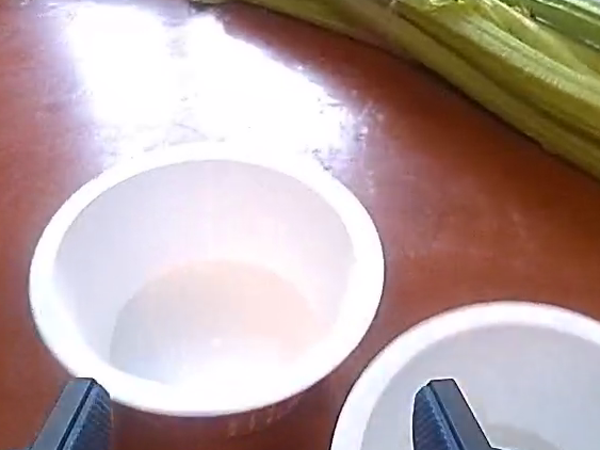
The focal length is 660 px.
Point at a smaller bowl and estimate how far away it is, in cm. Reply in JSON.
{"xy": [200, 278], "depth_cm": 25.7}
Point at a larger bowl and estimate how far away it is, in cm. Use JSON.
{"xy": [555, 384], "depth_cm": 18.5}
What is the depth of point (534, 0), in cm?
31.8
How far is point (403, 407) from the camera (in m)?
0.173
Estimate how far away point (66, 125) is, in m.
0.337
